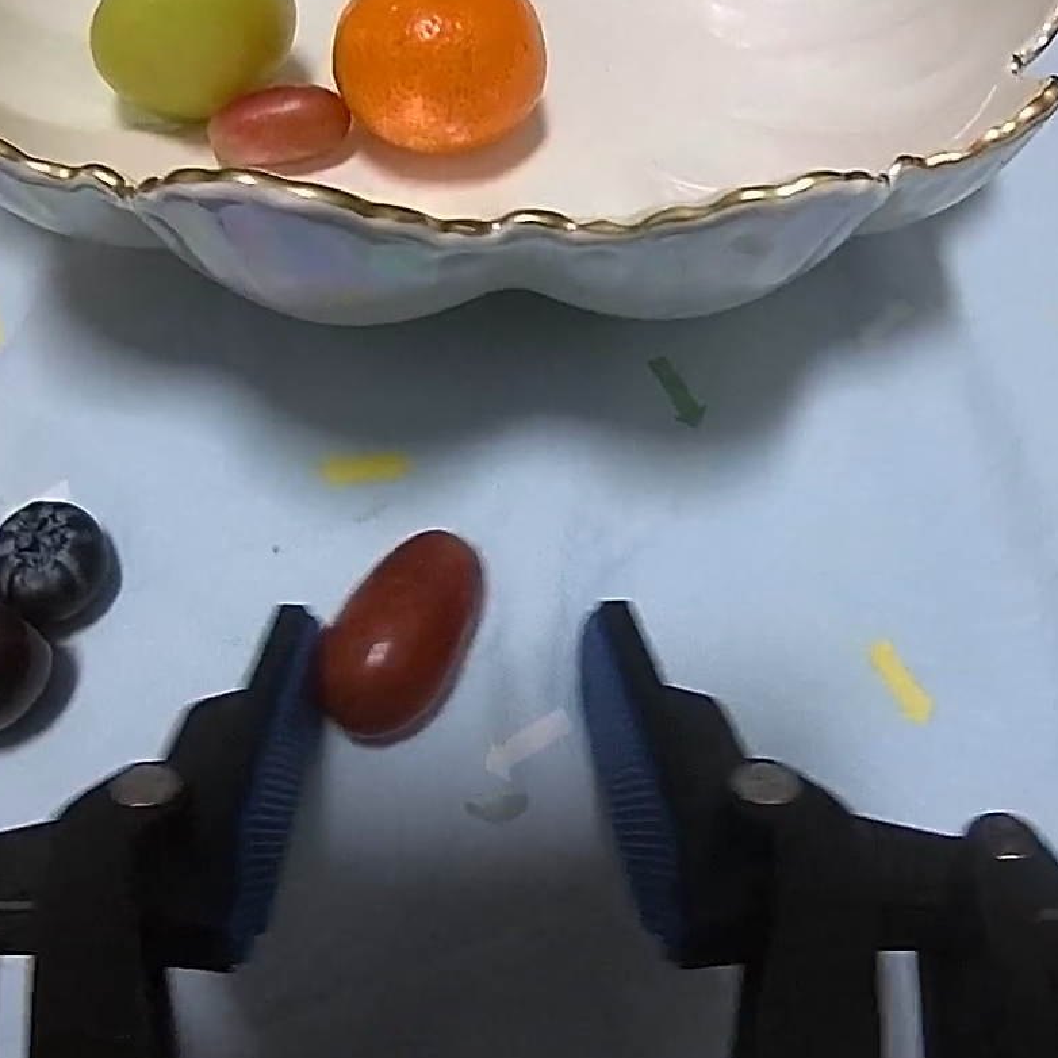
With the gripper at the image centre, which of its sides is less likely to bump the blueberry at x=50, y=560, left or right? right
Suppose the small orange at x=434, y=48 and the blueberry swapped spots. In the image, which side of the blueberry would the small orange at x=434, y=48 then be on: right or left? left
If the green fruit at x=194, y=22 and the small red oval fruit at x=388, y=651 are sorted by x with reverse=True, which ends up last, the green fruit at x=194, y=22 or the small red oval fruit at x=388, y=651? the green fruit
Which side of the green fruit at x=194, y=22 is the small red oval fruit at x=388, y=651 not on, right or left? left
